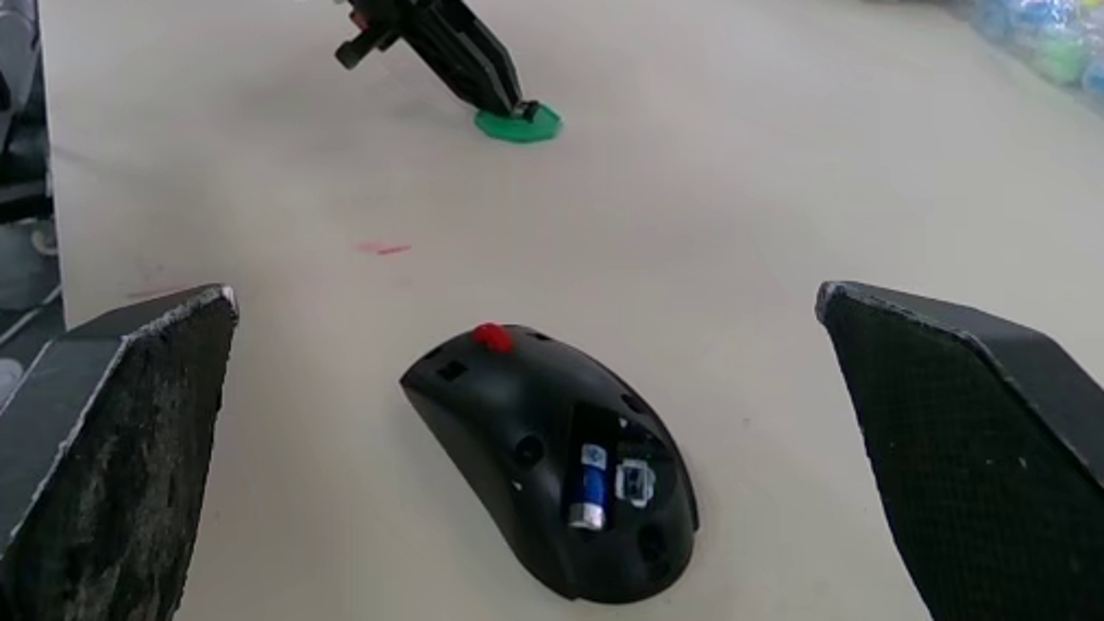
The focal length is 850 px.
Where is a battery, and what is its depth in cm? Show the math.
Location: (589, 497)
Edge pixels: (587, 528), (592, 445)
Size in the image = √((592 - 587)² + (528 - 445)²) = 83 px
Actual size ≈ 2.4 cm
Distance = focal length · actual size / size in the image = 850 · 2.4 / 83 = 24.6 cm
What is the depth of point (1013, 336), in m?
0.076
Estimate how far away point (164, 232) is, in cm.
37.2
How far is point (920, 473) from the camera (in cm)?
8.2
